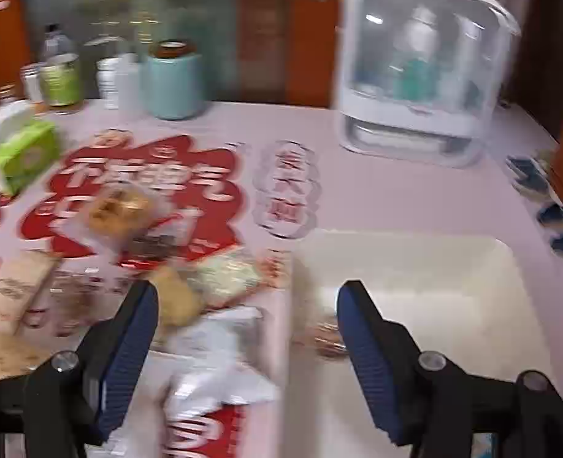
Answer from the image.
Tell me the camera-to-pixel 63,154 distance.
roughly 56.8 cm
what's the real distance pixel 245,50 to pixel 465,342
roughly 65.2 cm
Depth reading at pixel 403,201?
roughly 53.2 cm
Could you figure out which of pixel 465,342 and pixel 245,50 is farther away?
pixel 245,50
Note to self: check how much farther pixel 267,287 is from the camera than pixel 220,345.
roughly 10.8 cm
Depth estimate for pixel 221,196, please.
roughly 51.8 cm
